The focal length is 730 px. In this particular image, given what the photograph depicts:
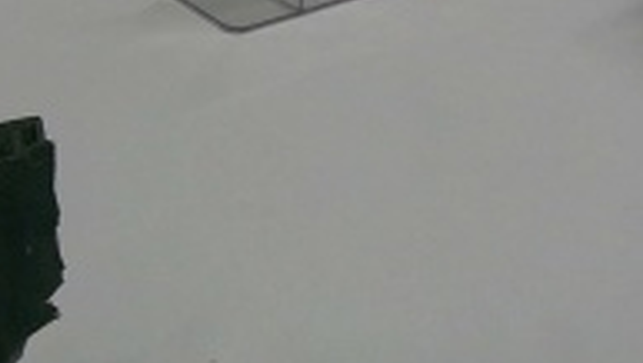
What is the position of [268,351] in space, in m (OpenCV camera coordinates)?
(-0.014, 0.046, 0.202)

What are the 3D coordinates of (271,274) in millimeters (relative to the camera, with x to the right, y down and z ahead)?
(-15, 28, 224)

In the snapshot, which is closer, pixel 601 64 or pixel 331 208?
pixel 331 208

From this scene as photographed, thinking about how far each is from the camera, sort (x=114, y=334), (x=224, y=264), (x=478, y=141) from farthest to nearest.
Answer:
(x=478, y=141)
(x=224, y=264)
(x=114, y=334)

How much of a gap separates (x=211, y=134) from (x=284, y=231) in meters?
0.059

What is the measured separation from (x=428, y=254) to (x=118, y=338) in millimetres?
99

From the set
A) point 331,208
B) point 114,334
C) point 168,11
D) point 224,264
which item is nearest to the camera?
point 114,334

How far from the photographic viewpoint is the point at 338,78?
322 millimetres

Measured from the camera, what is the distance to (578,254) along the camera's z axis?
0.247 m

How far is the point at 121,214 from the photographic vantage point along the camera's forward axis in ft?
0.780

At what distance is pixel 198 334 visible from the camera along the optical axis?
203 mm

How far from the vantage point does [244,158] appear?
10.56 inches

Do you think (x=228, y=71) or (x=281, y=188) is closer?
(x=281, y=188)

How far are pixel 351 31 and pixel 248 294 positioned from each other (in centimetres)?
18.3

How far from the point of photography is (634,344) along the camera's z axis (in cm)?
21.8

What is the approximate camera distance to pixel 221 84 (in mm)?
306

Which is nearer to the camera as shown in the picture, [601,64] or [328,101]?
[328,101]

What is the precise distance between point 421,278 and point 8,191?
168 millimetres

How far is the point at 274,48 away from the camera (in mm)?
336

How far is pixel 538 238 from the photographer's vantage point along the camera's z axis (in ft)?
0.827

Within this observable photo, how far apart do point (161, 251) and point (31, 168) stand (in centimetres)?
14.7

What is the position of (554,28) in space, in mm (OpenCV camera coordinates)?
(129, -85, 391)

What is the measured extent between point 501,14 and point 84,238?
0.881 feet
